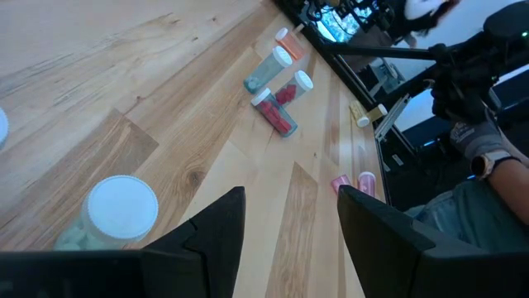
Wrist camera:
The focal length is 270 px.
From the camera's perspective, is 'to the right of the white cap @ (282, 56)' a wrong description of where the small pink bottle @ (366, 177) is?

no

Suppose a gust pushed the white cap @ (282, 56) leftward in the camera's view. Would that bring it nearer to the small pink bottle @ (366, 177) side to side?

no

